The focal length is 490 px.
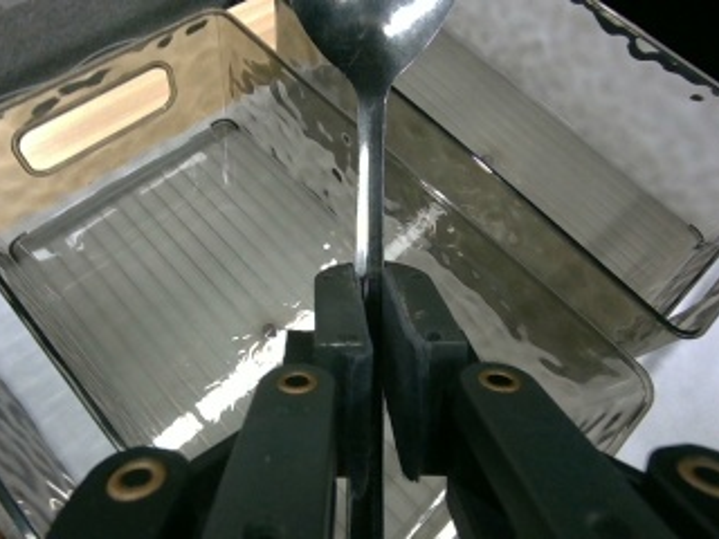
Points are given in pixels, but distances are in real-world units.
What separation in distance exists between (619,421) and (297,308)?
5.91 inches

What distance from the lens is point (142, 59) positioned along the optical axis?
0.230 metres

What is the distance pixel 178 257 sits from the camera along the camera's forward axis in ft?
0.840

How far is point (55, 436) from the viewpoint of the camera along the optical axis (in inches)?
8.18

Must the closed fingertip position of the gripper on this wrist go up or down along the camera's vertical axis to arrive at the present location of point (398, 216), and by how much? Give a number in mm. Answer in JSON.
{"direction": "up", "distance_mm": 34}

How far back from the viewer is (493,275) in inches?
8.49

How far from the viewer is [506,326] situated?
23.0 centimetres

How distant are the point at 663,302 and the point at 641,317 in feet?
0.297

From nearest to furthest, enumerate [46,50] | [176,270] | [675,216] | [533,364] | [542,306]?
[542,306] < [533,364] < [176,270] < [675,216] < [46,50]

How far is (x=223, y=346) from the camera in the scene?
239 millimetres

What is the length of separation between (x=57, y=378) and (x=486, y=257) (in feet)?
0.667

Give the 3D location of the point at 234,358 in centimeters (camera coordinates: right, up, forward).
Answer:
(-6.2, -4.4, 23.7)

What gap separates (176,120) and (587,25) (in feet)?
0.824

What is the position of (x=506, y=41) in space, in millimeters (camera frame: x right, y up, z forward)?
(102, 159, 346)

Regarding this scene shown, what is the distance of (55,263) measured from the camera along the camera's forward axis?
24.2cm

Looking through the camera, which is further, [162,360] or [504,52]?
[504,52]

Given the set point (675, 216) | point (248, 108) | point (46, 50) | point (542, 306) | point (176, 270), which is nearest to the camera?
point (542, 306)

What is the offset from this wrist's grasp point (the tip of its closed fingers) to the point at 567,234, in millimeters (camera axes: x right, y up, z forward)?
(84, 22, 95)

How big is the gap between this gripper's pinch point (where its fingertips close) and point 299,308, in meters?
0.146

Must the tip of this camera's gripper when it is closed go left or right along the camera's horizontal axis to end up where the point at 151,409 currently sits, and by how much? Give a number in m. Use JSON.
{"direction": "left", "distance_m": 0.099}

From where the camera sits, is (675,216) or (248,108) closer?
(248,108)

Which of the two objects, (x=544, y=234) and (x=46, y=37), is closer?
(x=544, y=234)

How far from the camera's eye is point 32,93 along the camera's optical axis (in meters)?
0.198

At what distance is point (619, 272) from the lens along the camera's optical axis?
30.1 cm

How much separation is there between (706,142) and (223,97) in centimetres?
28.3

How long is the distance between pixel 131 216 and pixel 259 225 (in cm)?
7.1

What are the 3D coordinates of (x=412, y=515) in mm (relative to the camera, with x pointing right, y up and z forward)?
(23, -111, 220)
